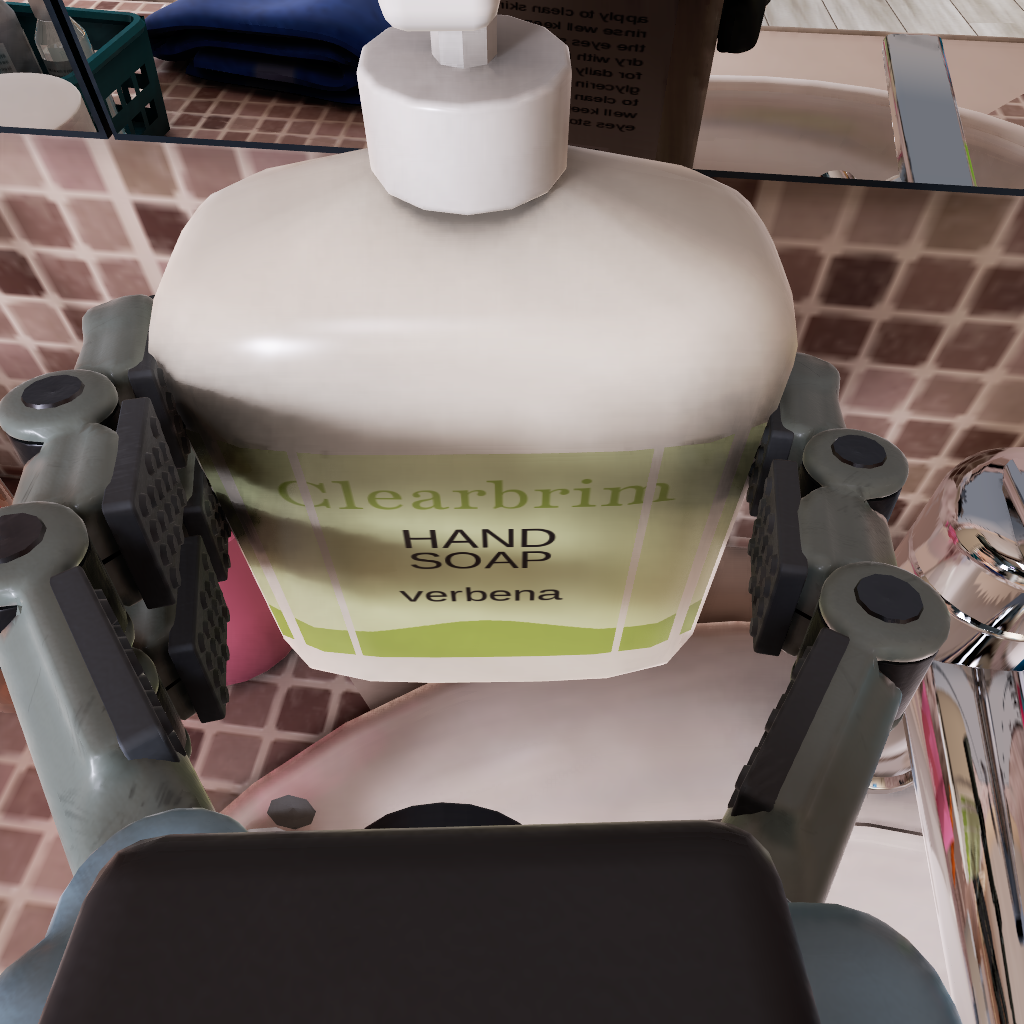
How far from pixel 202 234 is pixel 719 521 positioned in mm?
97

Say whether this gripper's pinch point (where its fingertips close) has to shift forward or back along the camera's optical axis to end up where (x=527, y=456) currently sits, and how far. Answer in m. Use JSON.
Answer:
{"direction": "back", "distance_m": 0.025}

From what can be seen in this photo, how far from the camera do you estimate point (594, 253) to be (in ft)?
0.346

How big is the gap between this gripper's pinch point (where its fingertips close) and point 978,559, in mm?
125

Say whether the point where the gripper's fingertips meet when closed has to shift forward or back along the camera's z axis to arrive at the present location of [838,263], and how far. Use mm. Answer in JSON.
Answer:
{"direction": "forward", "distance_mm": 94}

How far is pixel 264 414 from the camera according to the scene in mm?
114

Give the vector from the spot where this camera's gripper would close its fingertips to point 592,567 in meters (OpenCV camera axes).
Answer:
(0.021, 0.029, 0.000)

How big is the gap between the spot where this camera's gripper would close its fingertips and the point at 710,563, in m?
0.054

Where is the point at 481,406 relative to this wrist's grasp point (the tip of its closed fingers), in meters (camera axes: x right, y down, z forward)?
(0.002, 0.004, -0.033)

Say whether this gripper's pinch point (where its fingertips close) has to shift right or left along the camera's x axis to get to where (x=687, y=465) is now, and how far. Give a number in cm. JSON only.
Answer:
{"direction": "right", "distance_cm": 3.4}

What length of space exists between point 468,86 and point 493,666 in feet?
0.391

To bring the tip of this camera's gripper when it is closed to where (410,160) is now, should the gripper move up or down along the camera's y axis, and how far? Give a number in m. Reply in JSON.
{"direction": "up", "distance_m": 0.024}

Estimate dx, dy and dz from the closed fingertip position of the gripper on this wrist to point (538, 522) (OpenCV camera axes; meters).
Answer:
(0.010, 0.021, -0.011)

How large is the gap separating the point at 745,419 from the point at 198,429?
0.083m

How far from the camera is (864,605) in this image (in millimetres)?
94

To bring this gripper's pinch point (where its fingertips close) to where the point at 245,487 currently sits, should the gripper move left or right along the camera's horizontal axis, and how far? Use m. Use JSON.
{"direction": "left", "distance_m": 0.038}

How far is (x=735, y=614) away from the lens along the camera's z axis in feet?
1.104

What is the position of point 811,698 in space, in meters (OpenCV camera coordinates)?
(0.033, 0.020, 0.086)

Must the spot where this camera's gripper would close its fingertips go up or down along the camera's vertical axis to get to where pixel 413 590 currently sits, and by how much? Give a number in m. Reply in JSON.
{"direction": "down", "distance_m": 0.034}

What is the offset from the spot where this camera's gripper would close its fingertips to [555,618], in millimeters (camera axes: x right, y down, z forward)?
(15, 40, 15)
